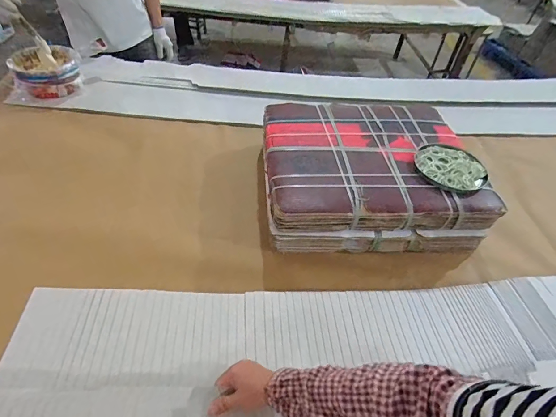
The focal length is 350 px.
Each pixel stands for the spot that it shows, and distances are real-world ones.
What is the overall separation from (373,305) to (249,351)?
0.281 meters

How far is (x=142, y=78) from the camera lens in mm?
1297

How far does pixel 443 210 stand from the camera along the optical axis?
2.524 feet

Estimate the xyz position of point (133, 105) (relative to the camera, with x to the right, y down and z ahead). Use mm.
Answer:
(-526, -375, 1252)

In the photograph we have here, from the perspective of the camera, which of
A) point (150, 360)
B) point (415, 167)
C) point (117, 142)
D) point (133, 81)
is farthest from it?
point (133, 81)

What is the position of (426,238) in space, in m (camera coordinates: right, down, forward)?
(0.350, 0.070, 0.831)

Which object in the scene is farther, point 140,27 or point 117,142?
point 140,27

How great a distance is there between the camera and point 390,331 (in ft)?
2.343

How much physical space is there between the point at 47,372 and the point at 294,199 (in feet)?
1.797

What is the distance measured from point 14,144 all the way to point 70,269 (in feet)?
1.655

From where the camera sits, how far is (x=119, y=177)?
0.871m

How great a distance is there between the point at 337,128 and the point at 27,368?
85.4 cm

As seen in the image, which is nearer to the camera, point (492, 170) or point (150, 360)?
point (150, 360)

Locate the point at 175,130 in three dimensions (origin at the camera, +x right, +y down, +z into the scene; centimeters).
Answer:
(-33.2, -25.3, 111.7)

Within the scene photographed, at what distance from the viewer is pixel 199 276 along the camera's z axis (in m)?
0.769

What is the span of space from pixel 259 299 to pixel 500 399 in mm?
487

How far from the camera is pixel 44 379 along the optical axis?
0.577 m

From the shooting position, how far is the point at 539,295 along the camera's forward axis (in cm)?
78.1

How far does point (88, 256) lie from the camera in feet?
2.638

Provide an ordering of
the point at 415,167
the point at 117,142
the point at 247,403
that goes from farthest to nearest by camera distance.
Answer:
the point at 117,142 > the point at 415,167 > the point at 247,403

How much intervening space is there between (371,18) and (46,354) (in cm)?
258.7

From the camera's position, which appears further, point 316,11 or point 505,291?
point 316,11

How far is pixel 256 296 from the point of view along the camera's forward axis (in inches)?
28.64
